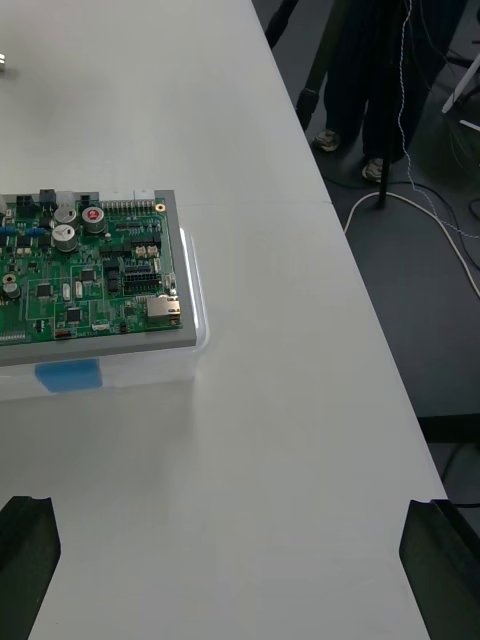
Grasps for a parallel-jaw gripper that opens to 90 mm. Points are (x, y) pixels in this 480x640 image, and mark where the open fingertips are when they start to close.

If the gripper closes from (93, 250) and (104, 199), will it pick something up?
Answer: Yes

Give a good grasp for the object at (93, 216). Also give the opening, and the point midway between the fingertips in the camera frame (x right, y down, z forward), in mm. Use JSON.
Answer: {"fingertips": [[92, 245], [95, 204]], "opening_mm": 44, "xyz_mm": [-120, -84, 337]}

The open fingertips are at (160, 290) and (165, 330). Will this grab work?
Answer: Yes

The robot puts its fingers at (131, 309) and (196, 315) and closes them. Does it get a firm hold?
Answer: Yes

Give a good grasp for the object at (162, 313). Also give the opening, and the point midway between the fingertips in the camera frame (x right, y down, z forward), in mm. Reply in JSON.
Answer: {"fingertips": [[161, 286], [167, 334]], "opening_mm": 42, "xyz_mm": [-56, -9, 313]}

